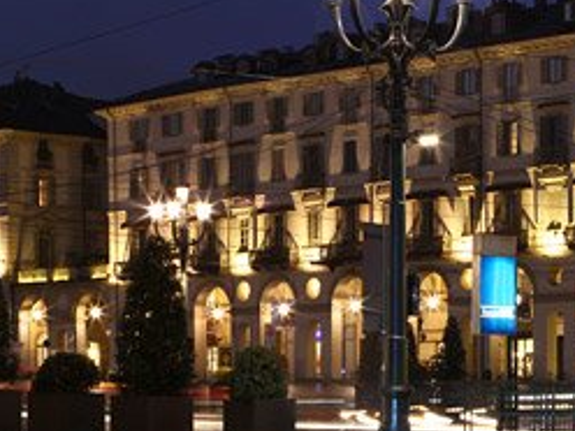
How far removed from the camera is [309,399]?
61697mm

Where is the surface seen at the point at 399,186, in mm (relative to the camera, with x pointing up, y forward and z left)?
(371, 26584, -1413)

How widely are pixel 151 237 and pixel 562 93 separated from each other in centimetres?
5047

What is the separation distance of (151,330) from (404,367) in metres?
5.00

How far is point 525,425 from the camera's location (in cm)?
3212

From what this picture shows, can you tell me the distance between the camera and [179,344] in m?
29.8

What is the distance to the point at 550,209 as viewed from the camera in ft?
266

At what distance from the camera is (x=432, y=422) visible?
4665 centimetres

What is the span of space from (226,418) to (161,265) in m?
4.28

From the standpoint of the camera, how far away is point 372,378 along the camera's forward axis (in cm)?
5443

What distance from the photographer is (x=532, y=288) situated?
81432 millimetres

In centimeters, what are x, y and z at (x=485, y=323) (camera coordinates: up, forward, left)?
(-143, 2813, -262)

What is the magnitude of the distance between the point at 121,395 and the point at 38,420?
170cm

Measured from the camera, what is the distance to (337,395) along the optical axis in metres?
68.0

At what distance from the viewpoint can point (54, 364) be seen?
3123 centimetres

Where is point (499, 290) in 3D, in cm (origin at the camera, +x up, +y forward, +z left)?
(-100, 2812, -280)

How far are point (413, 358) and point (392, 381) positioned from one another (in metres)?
48.0
